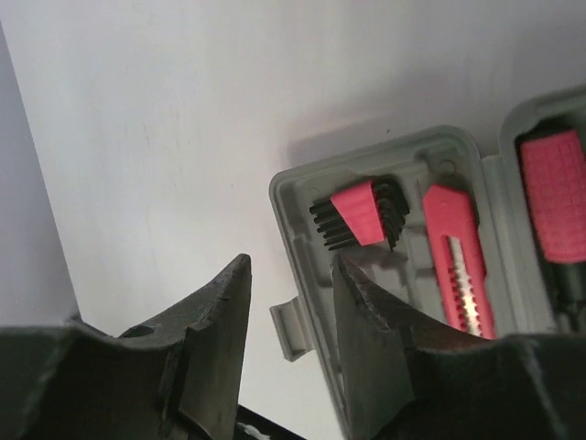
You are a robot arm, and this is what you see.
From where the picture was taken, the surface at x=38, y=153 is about eighteen inches away.
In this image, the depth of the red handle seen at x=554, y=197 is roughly six inches.
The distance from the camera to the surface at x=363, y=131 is eight inches.
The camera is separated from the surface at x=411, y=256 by eight inches.
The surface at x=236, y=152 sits ten inches from the camera.
